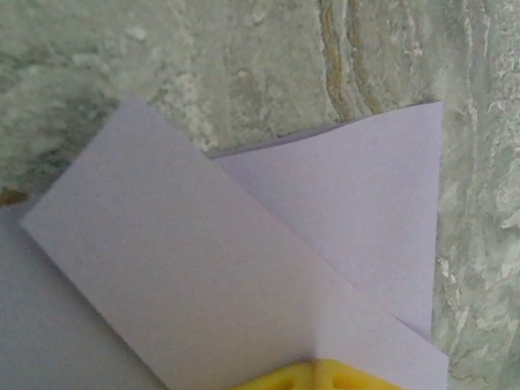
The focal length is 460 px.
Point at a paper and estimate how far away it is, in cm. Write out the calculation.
Pixel: (209, 287)
Edge pixels: (170, 386), (296, 236)
Size in pixels = √((296 - 170)² + (386 - 236)²) = 196 px
Actual size ≈ 2.9 cm
Depth = focal length · actual size / size in pixels = 460 · 2.9 / 196 = 6.8 cm
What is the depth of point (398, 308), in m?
0.108
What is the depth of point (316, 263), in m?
0.078
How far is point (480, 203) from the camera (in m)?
0.128
